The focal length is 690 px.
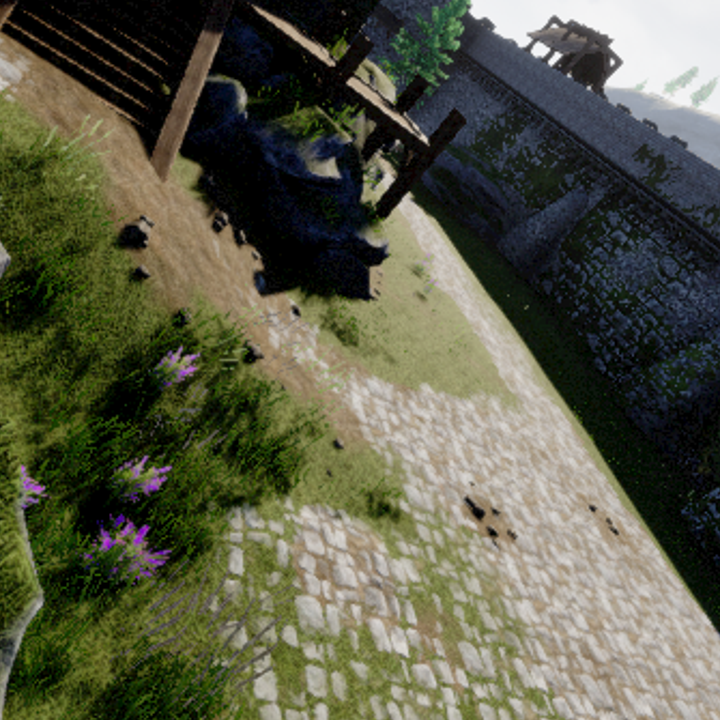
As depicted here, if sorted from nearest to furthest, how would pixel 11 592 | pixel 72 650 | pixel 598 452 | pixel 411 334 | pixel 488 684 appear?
pixel 11 592 < pixel 72 650 < pixel 488 684 < pixel 411 334 < pixel 598 452

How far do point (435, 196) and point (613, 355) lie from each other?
1325 centimetres

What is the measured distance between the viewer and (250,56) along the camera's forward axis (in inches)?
539

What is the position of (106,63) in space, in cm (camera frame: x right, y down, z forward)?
(-410, -481, 1056)

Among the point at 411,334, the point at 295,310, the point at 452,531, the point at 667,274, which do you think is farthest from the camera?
the point at 667,274

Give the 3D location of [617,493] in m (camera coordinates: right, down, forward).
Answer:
(7.14, 3.55, 19.69)

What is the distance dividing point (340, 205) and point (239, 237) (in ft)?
12.6

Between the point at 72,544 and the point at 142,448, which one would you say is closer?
the point at 72,544

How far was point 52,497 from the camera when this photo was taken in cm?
713

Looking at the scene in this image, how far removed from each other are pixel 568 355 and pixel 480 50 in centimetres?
3349

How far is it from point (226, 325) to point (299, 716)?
17.8ft

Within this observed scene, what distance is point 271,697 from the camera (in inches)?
289

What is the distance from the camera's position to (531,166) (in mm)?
42510

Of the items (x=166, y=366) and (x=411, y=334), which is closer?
(x=166, y=366)

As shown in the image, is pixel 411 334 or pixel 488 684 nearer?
pixel 488 684

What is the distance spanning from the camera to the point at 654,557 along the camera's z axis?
1779cm

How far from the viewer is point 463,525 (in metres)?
12.4

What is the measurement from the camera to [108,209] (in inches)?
357

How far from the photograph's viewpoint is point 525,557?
13148 mm

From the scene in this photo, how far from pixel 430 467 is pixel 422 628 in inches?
153

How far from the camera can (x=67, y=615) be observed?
6470mm

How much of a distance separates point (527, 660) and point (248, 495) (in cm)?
502

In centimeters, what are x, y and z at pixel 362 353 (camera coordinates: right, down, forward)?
(5, -22, 1496)
